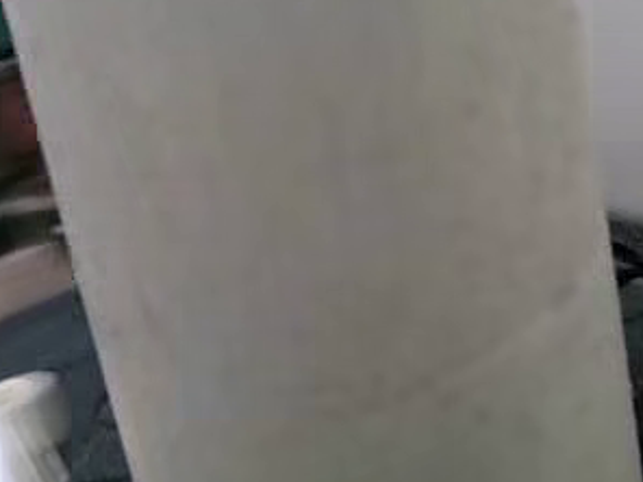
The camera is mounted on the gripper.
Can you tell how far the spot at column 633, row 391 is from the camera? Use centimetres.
6.8cm
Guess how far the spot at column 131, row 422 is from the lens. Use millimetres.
61mm
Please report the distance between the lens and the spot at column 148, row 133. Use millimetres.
56mm
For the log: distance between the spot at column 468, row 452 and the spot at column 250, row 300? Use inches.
0.6in
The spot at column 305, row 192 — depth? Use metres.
0.054m
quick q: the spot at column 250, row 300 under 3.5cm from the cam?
no
